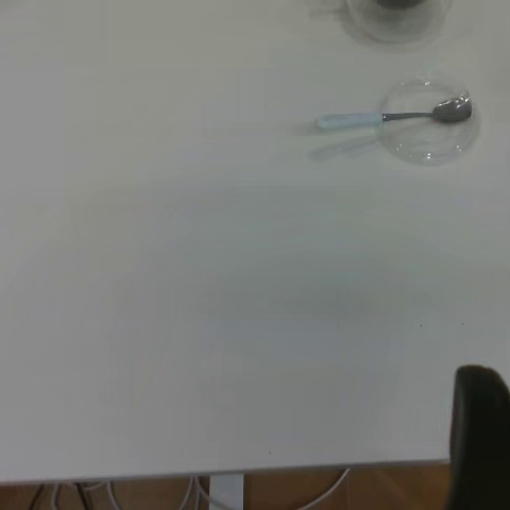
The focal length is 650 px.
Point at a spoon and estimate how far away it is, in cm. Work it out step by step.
Pixel: (454, 111)
Opposite edges: (319, 128), (471, 108)
Apparent span = sqrt((471 - 319)^2 + (128 - 108)^2) = 153 px
Physical span: about 13.2 cm
Distance = focal length * physical span / apparent span = 650 * 13.2 / 153 = 56.1 cm
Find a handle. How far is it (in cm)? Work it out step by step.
Pixel: (328, 122)
Opposite edges: (317, 123), (381, 119)
Apparent span = sqrt((381 - 317)^2 + (123 - 119)^2) = 64 px
Physical span: about 5.6 cm
Distance = focal length * physical span / apparent span = 650 * 5.6 / 64 = 56.9 cm
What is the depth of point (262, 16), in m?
0.612
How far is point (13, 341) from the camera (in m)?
0.480
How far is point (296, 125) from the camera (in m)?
0.561
